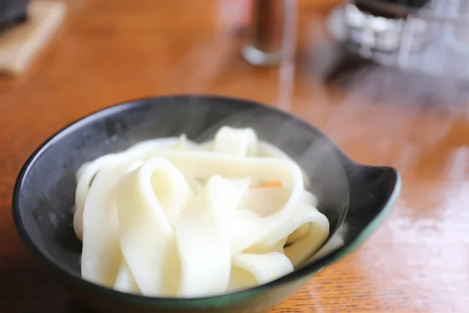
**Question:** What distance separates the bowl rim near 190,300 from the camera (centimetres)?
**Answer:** About 25.4 cm from the camera.

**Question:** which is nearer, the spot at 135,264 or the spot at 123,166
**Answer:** Going with the spot at 135,264.

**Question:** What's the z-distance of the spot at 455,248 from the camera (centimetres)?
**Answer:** Roughly 35.8 cm from the viewpoint.

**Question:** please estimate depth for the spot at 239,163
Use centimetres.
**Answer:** It's 34.3 cm away.

